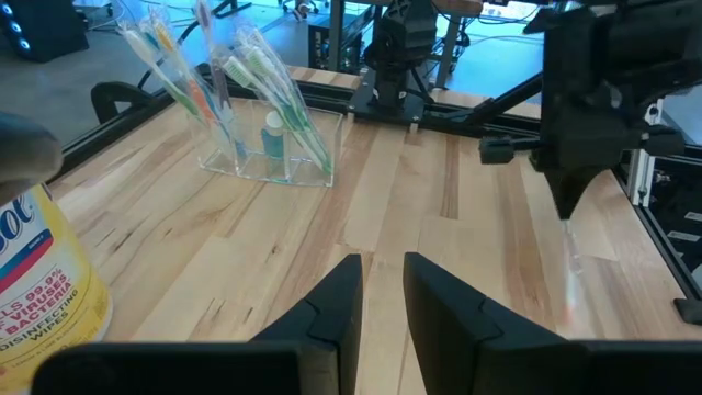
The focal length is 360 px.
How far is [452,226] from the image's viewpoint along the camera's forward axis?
41.8 centimetres

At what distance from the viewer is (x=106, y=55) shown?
3.02 meters

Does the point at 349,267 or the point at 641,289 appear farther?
the point at 641,289

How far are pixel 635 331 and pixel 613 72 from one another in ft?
0.78

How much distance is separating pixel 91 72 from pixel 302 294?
3289mm

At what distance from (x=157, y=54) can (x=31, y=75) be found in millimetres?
3258

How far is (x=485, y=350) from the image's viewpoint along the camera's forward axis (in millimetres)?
56

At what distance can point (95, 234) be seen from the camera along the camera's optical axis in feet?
1.22

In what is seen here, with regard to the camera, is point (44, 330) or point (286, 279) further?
point (286, 279)

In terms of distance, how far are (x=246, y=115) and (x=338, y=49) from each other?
1412 mm

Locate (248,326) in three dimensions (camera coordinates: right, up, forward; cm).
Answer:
(-9.0, -10.8, 30.4)

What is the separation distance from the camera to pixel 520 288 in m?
0.35

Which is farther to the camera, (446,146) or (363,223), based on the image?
(446,146)

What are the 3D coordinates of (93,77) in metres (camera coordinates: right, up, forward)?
(-1.975, 0.940, 2.673)

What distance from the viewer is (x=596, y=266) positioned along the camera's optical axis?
15.16 inches

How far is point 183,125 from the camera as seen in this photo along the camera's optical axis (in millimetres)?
555

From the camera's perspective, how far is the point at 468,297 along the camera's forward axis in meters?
0.07

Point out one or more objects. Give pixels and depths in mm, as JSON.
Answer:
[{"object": "toothbrush", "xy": [570, 285], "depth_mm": 361}]
